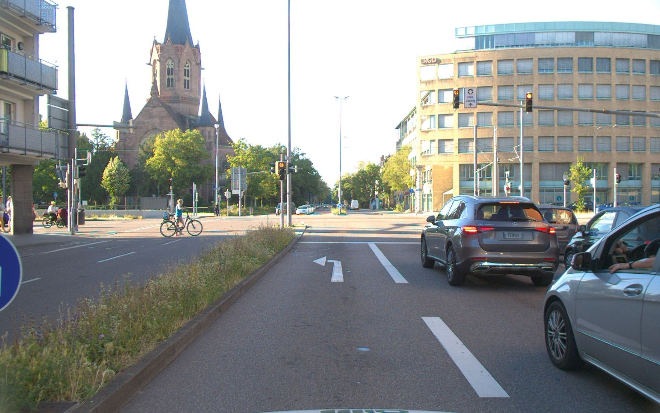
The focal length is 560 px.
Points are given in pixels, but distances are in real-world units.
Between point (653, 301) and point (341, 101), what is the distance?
69748mm

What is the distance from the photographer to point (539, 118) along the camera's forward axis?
78721 mm

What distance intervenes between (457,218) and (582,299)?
5.95m

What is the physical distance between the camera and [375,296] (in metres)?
9.04

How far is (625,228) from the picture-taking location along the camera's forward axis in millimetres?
4461

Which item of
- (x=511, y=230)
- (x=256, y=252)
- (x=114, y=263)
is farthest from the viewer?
(x=114, y=263)

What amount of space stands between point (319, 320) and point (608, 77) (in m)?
83.3

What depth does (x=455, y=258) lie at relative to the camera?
33.8ft

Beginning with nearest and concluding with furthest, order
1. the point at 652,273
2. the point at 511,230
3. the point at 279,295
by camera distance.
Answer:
the point at 652,273 → the point at 279,295 → the point at 511,230

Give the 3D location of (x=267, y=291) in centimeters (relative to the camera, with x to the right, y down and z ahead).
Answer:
(-114, 141, 934)

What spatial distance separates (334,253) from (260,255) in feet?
12.5

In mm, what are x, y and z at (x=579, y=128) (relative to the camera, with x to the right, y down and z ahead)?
(34360, -10029, 78318)

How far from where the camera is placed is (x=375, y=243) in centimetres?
2031

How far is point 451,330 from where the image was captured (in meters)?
6.60

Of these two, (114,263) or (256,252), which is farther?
(114,263)

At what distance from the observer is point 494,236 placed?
967cm

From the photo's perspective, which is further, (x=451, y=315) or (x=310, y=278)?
(x=310, y=278)

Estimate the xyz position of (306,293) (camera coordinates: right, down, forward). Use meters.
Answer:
(-0.48, 1.43, 9.23)

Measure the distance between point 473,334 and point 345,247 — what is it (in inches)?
467

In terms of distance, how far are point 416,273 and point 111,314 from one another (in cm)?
728

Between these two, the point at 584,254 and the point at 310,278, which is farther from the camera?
the point at 310,278

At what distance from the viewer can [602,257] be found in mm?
4641

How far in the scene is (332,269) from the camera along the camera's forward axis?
12.5 m
